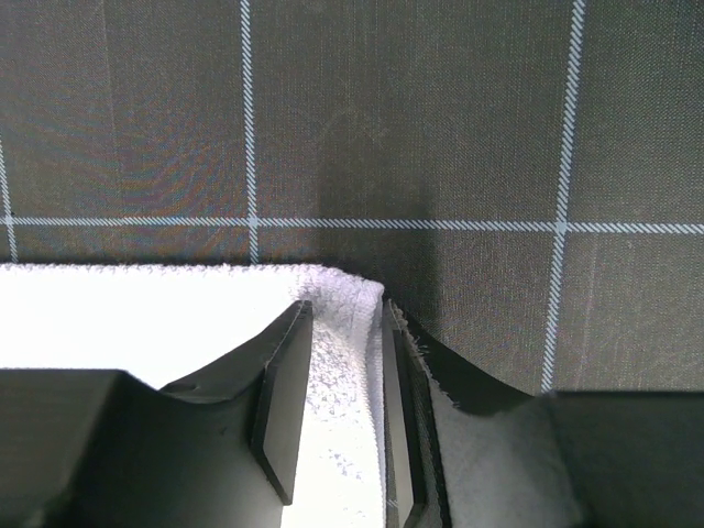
1. Between the spot at pixel (99,211) and the spot at pixel (428,330), what's the distance? (in meters) Answer in a sentence.
A straight line from the spot at pixel (99,211) to the spot at pixel (428,330) would be 0.134 meters long.
2. 0.1 meters: is the spot at pixel (428,330) farther than that from the camera?
yes
3. I want to know how far the spot at pixel (87,288) is from the camera. (in meters) Answer in a sentence.
In camera coordinates, the spot at pixel (87,288) has a depth of 0.170 meters.
4. closer to camera: the spot at pixel (530,206) or the spot at pixel (206,232)? Answer in a sentence.
Comparing how far the spot at pixel (530,206) and the spot at pixel (206,232) are from the camera, the nearer is the spot at pixel (530,206).
5. Estimate the distance from the camera to the spot at pixel (92,155). (in meters) Answer in a sentence.
The spot at pixel (92,155) sits 0.164 meters from the camera.
6. Estimate depth: the spot at pixel (99,211). (in meters) Answer in a sentence.
The spot at pixel (99,211) is at a depth of 0.168 meters.
7. Looking at this photo, what's the depth of the spot at pixel (314,131)? (in meters) Answer in a sentence.
The z-distance from the camera to the spot at pixel (314,131) is 0.147 meters.
